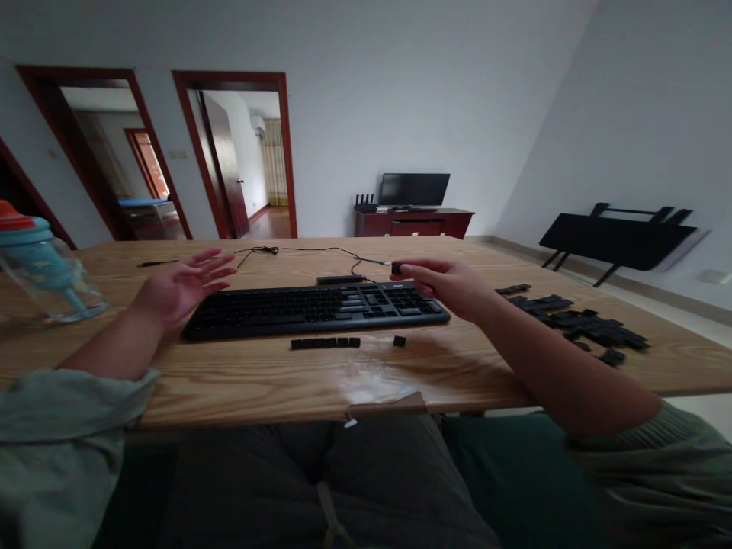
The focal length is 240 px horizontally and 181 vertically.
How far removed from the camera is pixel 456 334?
1.296 ft

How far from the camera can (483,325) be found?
0.304 meters

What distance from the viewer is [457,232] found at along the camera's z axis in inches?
105.32

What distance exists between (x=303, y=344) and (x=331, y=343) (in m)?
0.039

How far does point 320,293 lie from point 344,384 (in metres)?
0.210

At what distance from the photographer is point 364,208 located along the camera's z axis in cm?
247.8

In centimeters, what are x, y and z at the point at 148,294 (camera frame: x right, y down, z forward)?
(-25.5, 3.2, 23.5)

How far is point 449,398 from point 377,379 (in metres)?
0.079

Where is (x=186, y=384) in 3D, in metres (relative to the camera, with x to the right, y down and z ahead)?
(-0.210, 0.171, 0.245)

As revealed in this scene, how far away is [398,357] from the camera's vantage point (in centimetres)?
33.4

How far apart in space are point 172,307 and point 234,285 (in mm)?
208

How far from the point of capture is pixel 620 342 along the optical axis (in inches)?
16.50

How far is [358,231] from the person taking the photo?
2.636 m

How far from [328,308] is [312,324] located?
5.1 centimetres

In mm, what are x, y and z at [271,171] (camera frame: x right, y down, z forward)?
(-2237, -3228, 5202)

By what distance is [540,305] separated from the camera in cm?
49.8

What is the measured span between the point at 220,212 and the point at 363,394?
2.843m

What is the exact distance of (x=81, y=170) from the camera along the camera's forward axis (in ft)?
5.557
